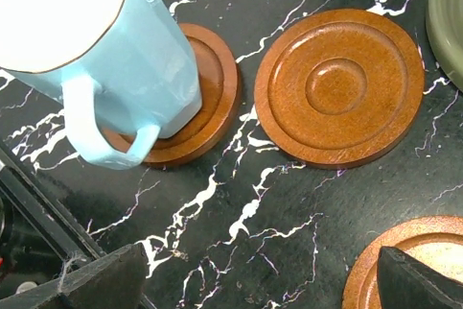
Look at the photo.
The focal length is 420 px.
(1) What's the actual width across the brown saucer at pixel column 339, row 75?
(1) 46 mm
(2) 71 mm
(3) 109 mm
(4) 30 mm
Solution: 3
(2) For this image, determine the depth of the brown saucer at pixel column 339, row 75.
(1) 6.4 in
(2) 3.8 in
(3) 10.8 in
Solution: 3
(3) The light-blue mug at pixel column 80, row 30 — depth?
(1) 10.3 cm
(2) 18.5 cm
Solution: 2
